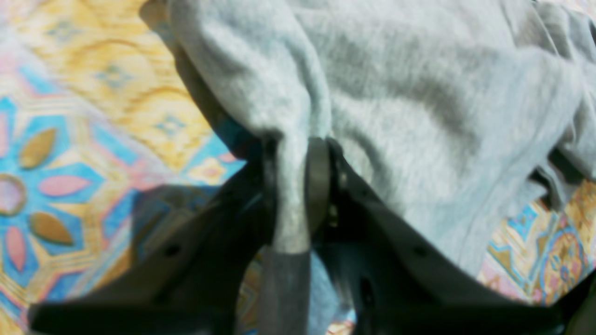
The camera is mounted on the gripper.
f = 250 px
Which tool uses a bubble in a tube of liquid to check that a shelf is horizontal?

A spirit level

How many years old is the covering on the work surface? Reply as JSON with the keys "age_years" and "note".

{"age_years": null, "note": "The age can't be told from the photo"}

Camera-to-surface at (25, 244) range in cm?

9.8

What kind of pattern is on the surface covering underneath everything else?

Colourful floral, tile-like pattern

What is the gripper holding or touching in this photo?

A grey piece of fabric

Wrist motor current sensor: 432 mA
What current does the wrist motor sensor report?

432 mA

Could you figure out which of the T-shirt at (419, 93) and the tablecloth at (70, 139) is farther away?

T-shirt

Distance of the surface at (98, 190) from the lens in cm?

10.6

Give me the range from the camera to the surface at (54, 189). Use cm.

10.0

